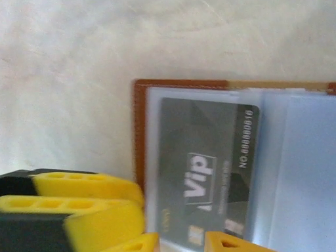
How does the arm need to move the fingertips, in the gripper frame, to reach the credit card near (200, 168)? Right: 1.1 centimeters / up: 0.2 centimeters / forward: 5.2 centimeters
